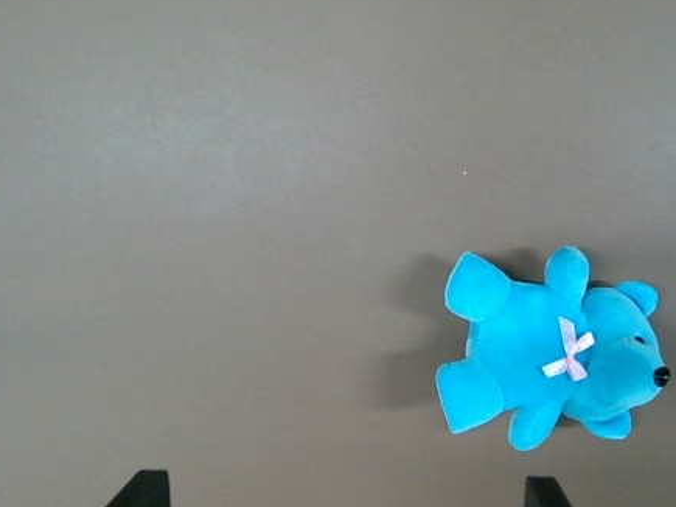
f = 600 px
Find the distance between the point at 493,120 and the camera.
Roughly 51.4cm from the viewpoint.
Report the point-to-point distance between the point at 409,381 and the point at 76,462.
It comes to 33.8cm.
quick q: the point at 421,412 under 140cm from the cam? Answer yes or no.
yes
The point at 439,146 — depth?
The depth is 52.3cm.
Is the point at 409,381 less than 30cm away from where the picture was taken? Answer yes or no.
no
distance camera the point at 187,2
Around 53.4cm.
